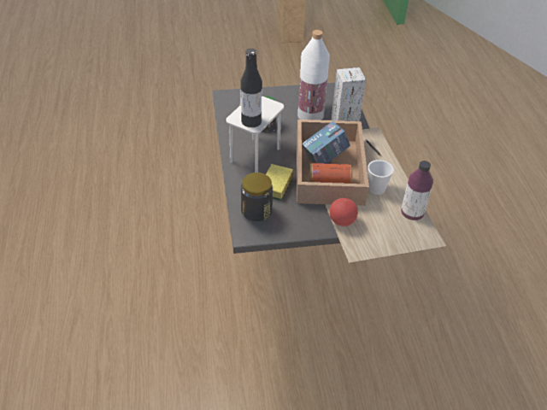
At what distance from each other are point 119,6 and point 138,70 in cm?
88.1

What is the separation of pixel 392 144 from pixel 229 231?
111.4 centimetres

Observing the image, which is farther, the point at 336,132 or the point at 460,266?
the point at 460,266

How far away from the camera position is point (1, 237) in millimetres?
2900

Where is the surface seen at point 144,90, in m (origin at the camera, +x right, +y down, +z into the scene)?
(-0.788, -0.699, 3.763)

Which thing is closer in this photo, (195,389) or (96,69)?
(195,389)

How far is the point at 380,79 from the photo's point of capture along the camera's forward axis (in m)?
3.915

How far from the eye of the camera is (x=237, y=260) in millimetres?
2835

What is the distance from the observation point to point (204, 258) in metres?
2.837

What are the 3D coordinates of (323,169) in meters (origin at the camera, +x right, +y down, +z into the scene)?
(0.145, -0.103, 1.787)

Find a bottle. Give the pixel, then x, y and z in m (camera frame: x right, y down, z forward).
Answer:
[251,91], at (-0.059, -0.308, 1.674)

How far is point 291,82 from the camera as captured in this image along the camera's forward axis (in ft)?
12.679

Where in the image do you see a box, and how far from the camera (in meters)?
(348, 95), 1.920 meters

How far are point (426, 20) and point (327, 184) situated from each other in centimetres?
317.2

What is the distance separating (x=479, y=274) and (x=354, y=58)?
73.13 inches

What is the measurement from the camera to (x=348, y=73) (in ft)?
6.269

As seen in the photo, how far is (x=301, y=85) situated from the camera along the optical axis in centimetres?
197.8

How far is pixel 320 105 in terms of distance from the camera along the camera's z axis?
2011 mm

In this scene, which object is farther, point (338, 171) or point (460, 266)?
point (460, 266)
